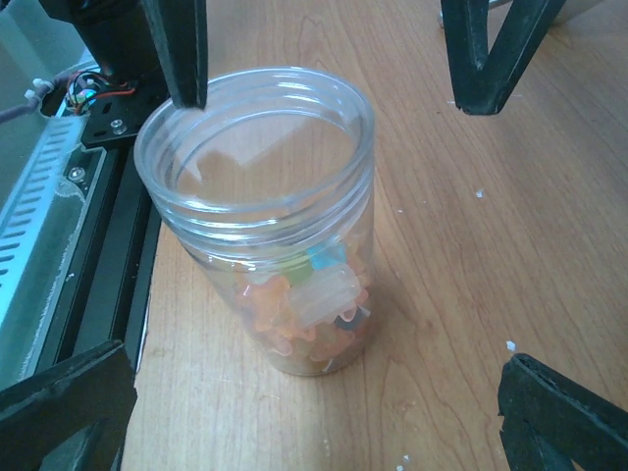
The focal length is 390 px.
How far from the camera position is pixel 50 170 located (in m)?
0.30

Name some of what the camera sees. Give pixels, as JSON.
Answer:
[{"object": "jar", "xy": [260, 186]}]

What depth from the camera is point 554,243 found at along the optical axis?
20.9cm

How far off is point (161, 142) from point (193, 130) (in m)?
0.01

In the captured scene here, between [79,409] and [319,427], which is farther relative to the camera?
[319,427]

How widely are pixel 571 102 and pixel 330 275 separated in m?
0.26

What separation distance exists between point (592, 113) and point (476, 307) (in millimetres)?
177

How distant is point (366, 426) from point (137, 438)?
0.351 ft

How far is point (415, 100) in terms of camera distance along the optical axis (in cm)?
29.4

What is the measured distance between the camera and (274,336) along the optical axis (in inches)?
5.77

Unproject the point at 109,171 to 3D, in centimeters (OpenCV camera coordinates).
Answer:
(-15.8, -4.9, 29.4)

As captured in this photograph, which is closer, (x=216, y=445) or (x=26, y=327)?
(x=216, y=445)

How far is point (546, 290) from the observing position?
0.638ft

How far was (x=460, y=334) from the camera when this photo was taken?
0.616 ft

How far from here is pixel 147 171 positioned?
0.10m

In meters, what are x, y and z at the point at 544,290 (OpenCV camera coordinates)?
(0.117, 0.029, 0.195)

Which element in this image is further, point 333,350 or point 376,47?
point 376,47

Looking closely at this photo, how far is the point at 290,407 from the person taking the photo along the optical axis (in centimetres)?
17.8
